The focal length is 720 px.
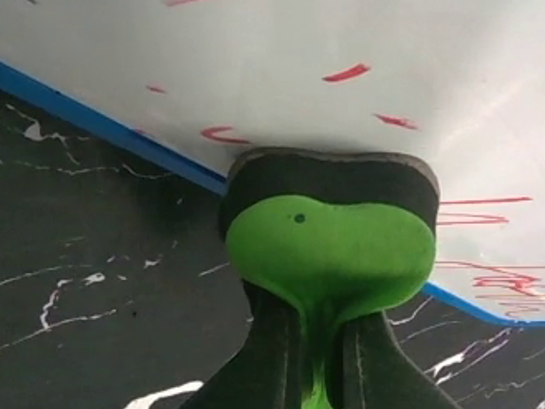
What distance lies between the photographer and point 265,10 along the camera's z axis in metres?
0.092

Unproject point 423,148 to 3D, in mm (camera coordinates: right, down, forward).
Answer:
(26, -10, 122)

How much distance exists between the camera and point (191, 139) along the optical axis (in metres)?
0.128

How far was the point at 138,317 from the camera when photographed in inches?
7.38

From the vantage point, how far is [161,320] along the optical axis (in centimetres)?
19.2

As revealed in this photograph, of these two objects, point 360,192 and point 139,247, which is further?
point 139,247

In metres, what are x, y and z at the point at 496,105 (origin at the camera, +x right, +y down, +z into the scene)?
(0.034, -0.015, 0.107)

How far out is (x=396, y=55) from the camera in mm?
98

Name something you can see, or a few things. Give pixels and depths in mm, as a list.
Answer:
- green eraser (328, 242): 116 mm

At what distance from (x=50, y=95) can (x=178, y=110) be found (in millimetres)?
20

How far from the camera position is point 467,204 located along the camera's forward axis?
0.472ft

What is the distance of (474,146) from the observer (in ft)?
0.393

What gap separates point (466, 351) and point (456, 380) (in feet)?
0.065

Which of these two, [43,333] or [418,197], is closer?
[418,197]

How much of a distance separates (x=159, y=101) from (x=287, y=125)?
0.021 meters

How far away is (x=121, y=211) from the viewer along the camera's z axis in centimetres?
16.2

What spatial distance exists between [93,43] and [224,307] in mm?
112

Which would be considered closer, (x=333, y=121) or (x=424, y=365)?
(x=333, y=121)
